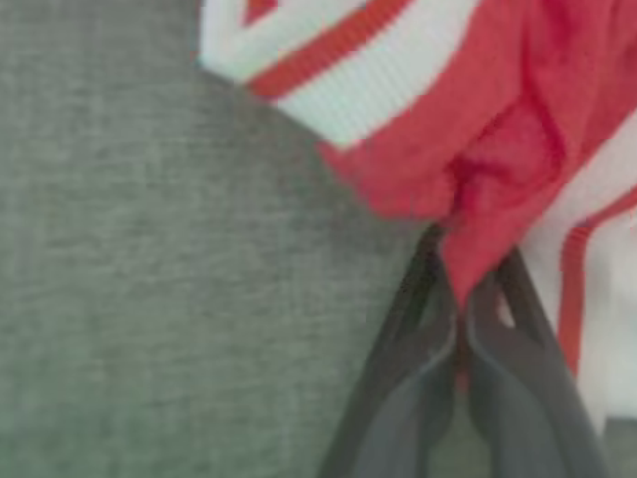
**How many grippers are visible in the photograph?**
One gripper

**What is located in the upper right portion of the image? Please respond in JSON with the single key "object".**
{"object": "red and white striped fabric"}

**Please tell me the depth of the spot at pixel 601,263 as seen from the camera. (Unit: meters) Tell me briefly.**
Depth: 0.100 m.

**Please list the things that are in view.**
A red and white striped piece of fabric, a dark gripper and a greyish-green textured surface are in view.

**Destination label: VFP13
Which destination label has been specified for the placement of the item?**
VFP13

